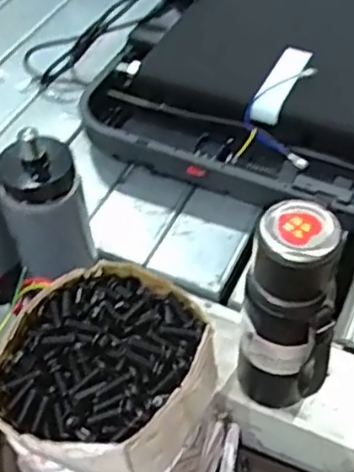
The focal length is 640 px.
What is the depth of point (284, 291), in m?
0.523
